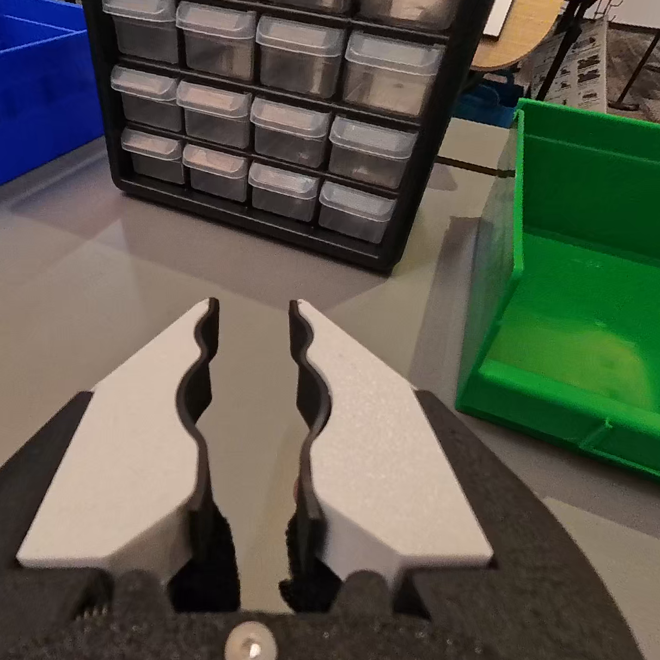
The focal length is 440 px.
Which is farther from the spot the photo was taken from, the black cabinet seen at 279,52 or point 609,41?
point 609,41
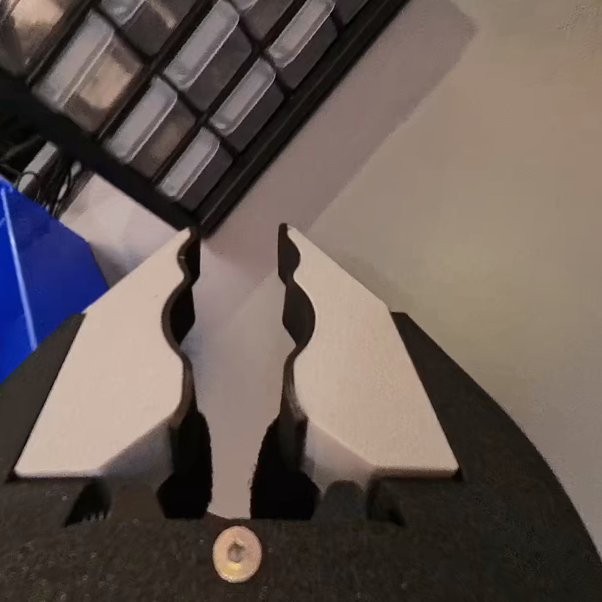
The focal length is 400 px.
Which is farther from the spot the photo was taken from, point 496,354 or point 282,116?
point 282,116
